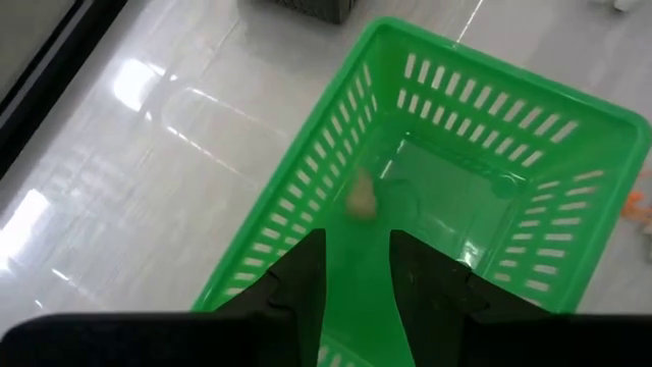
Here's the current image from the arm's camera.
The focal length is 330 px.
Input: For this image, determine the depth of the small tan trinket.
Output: 17.2 centimetres
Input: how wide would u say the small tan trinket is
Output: 1.4 centimetres
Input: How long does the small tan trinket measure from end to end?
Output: 2.7 centimetres
